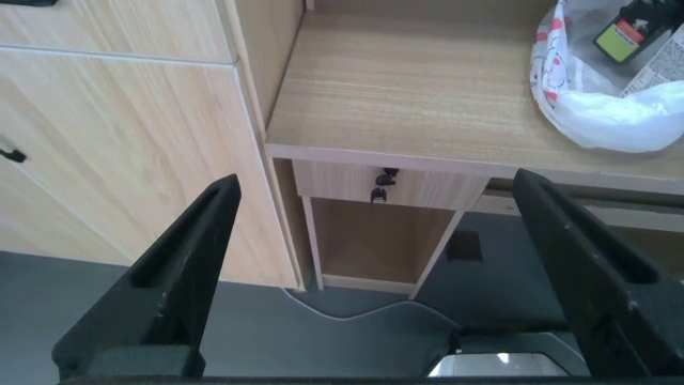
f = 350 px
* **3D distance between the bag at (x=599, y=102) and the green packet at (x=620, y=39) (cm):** 16.7
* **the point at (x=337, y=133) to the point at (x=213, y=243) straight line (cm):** 38.5
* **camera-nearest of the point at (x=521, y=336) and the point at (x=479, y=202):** point at (x=479, y=202)
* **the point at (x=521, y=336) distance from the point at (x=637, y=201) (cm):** 62.7
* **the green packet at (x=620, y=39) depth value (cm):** 51.2
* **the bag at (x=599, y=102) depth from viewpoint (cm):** 43.2
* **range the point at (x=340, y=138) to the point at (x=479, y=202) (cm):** 25.5
